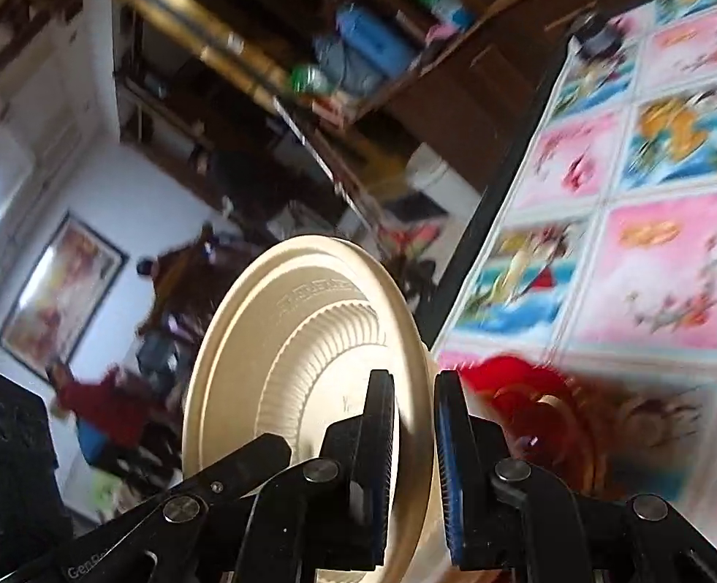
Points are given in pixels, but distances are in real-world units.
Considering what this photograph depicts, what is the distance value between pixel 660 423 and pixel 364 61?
1.797 m

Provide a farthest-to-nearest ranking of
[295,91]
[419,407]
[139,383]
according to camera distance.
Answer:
1. [139,383]
2. [295,91]
3. [419,407]

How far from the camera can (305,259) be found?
6.81 inches

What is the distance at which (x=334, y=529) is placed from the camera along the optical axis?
0.072 meters

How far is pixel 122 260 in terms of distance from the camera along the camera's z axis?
178.74 inches

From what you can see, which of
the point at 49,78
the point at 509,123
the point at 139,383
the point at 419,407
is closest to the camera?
the point at 419,407

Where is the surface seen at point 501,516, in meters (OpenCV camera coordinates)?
(0.025, 0.041, 0.071)

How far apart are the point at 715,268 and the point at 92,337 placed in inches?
206.95

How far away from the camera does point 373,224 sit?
2421 millimetres

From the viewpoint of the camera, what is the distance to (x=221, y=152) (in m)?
3.568

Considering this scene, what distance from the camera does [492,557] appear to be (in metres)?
0.065

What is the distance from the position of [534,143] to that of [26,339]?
209.10 inches

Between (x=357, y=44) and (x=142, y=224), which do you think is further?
(x=142, y=224)

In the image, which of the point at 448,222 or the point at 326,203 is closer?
the point at 448,222

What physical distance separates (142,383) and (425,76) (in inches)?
167.10

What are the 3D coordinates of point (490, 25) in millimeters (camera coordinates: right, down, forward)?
(416, -884, 1259)

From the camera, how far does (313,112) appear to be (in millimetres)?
2105

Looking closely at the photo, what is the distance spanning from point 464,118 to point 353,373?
1.564 metres

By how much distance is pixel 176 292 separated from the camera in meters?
1.263

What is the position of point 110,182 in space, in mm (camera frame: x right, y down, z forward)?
(-2857, -1196, 4478)

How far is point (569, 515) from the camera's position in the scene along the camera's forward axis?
0.062 metres

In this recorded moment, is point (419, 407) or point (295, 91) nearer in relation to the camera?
point (419, 407)

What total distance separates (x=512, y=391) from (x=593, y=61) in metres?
0.475
